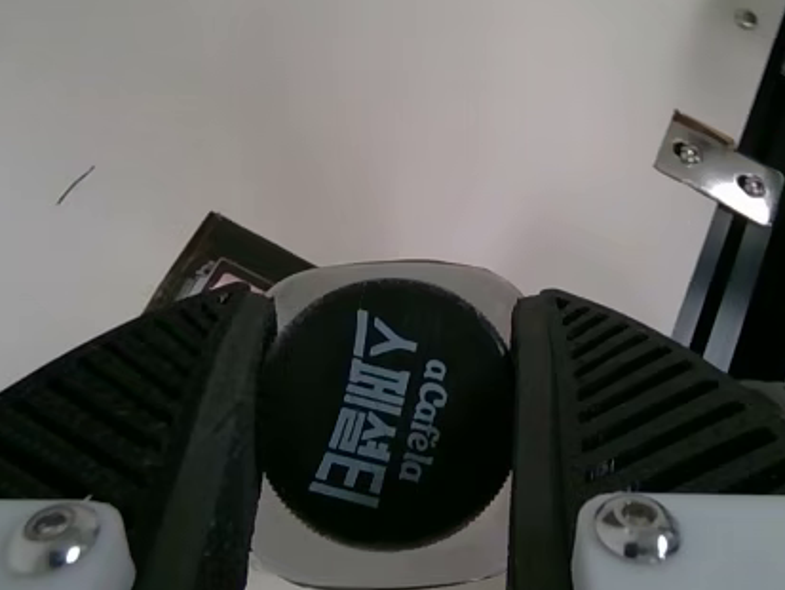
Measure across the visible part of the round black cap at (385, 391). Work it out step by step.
Real size ≈ 3.8 cm
Endpoints: (385, 280), (385, 549)
Size in the image = 549 - 280 = 269 px
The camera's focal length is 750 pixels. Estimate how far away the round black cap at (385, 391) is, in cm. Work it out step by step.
Distance = focal length · real size / size in the image = 750 · 3.8 / 269 = 10.6 cm
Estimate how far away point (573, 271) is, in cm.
35.7
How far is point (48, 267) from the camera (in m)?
0.312
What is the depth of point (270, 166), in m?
0.342
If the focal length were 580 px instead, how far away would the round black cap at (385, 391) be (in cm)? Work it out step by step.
Distance = focal length · real size / size in the image = 580 · 3.8 / 269 = 8.2 cm
